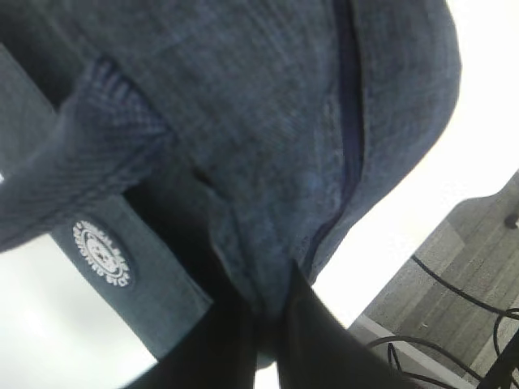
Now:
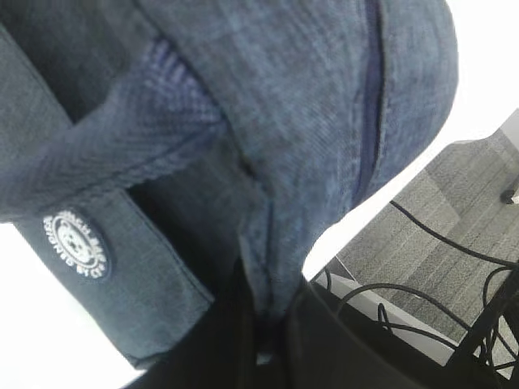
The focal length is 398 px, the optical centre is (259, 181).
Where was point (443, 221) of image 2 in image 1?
[448, 248]
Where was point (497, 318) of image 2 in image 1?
[512, 368]
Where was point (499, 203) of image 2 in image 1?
[504, 228]
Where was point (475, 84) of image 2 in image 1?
[484, 141]
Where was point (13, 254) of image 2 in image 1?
[32, 347]
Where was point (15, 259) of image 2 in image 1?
[33, 351]
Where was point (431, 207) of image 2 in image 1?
[435, 233]
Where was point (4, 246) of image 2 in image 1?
[23, 339]
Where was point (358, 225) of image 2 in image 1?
[374, 293]
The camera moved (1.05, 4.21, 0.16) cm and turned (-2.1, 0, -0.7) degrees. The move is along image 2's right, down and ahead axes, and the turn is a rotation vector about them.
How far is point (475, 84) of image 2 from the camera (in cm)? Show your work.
In image 1: (484, 141)
Lens distortion: small
Without the rotation = (484, 141) rotated by (2.1, 0, 0.7) degrees = (486, 129)
Shift in y = 129 − 84 = 45 px
Pixels from centre = 129 − 181 = -52 px
Depth = (focal length × move down − pixels from centre × move ahead) ÷ shift = (398 × 4.21 − (-52) × 0.16) ÷ 45 = (1675.58 − (-8.32)) ÷ 45 = 1683.9 ÷ 45 = 37.4 cm
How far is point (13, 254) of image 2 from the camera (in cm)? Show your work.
In image 1: (32, 347)
Lens distortion: small
Without the rotation = (32, 347) rotated by (2.1, 0, 0.7) degrees = (33, 327)
Shift in y = 327 − 254 = 73 px
Pixels from centre = 327 − 181 = 146 px
Depth = (focal length × move down − pixels from centre × move ahead) ÷ shift = (398 × 4.21 − 146 × 0.16) ÷ 73 = (1675.58 − 23.36) ÷ 73 = 1652.22 ÷ 73 = 22.6 cm
